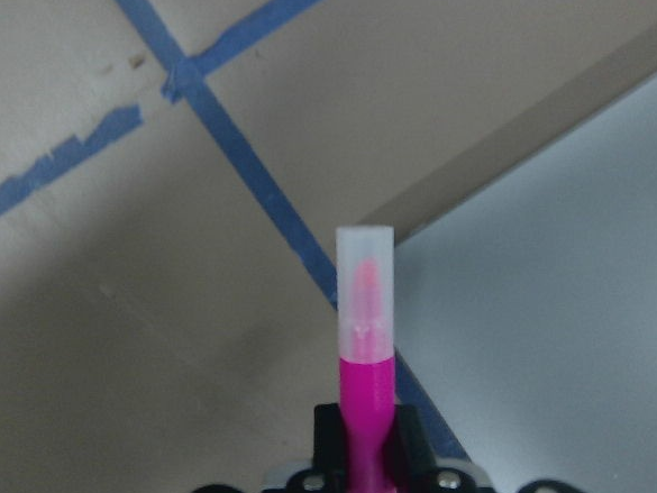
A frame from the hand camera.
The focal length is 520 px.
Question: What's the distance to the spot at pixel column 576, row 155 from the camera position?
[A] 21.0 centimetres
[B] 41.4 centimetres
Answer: A

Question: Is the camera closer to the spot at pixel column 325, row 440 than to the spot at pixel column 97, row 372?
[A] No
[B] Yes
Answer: B

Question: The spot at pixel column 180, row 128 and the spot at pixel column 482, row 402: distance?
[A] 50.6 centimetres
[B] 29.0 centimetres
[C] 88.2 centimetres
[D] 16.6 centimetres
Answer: D

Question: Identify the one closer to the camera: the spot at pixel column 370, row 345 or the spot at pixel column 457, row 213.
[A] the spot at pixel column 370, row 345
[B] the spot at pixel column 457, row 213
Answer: A

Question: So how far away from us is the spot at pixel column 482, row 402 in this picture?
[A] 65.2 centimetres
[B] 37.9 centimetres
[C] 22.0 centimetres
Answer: C

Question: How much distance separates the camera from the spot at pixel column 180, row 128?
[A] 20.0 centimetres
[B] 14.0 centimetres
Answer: A

